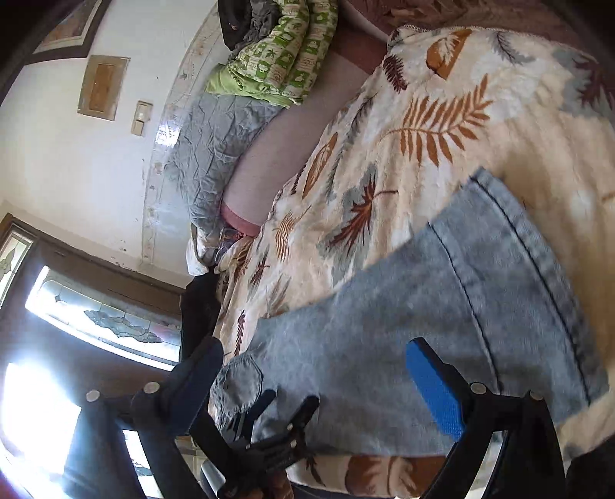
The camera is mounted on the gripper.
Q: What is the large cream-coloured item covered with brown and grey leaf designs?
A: It is a leaf-patterned blanket or bed covering.
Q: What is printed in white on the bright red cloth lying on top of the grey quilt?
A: The patterned cloth on top of the grey quilt is green rather than bright red, and it bears a pale pattern.
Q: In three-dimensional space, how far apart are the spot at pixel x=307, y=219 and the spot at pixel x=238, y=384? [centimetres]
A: 33.1
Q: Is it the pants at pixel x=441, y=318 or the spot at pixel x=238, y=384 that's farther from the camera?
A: spot at pixel x=238, y=384
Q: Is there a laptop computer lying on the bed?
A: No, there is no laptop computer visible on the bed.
